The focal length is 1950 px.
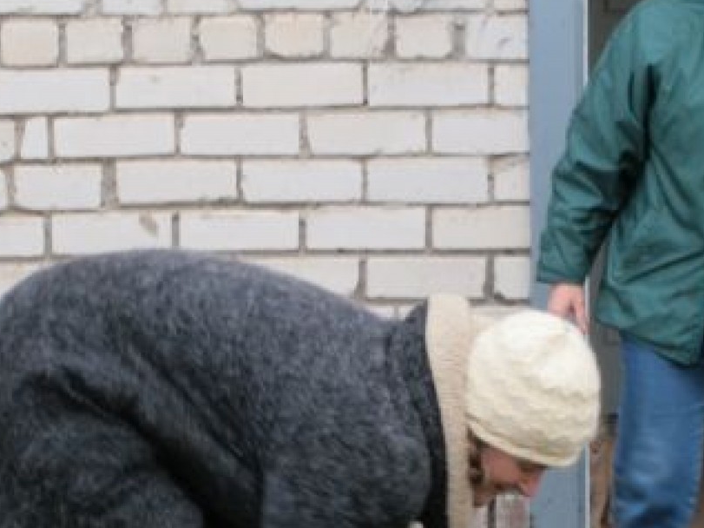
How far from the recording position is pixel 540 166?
5.85 m

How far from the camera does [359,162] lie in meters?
5.90

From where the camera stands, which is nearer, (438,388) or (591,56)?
(438,388)

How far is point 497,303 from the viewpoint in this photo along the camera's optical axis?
5.95m

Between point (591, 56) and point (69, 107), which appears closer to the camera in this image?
point (69, 107)

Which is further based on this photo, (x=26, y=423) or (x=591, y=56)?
(x=591, y=56)

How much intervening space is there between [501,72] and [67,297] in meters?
2.75

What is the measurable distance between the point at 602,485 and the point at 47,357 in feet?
13.2

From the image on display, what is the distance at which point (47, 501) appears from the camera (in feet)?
11.0

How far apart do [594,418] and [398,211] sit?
2802mm

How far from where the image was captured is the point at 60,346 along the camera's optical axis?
3.31m

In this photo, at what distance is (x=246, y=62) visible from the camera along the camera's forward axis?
5857mm

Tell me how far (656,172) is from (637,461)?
68 cm

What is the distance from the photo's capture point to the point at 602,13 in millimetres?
8690

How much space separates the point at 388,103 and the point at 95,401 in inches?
107

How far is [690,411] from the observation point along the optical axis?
4.60m

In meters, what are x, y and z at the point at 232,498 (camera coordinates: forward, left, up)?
(3.39, 0.21, -0.41)

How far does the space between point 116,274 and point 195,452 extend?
1.12 feet

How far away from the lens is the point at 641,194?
4660mm

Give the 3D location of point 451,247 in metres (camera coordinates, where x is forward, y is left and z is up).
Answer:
(5.91, -0.30, 0.05)

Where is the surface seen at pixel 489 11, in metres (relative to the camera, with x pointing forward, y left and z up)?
(5.86, -0.41, 0.75)

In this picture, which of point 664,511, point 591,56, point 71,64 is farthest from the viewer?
point 591,56

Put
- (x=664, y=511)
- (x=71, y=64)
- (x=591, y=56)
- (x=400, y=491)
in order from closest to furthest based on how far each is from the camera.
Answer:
1. (x=400, y=491)
2. (x=664, y=511)
3. (x=71, y=64)
4. (x=591, y=56)
